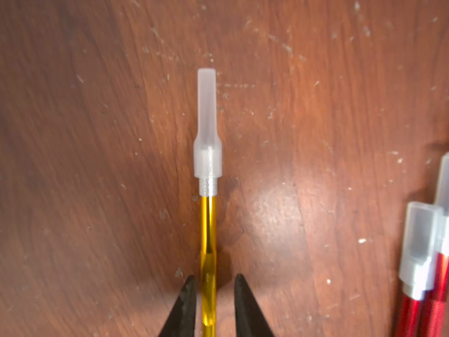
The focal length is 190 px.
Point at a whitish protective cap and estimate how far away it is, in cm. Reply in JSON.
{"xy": [424, 214], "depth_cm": 9.4}
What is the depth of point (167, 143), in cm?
8.9
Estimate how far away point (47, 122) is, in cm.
8.6
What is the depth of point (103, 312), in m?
0.106
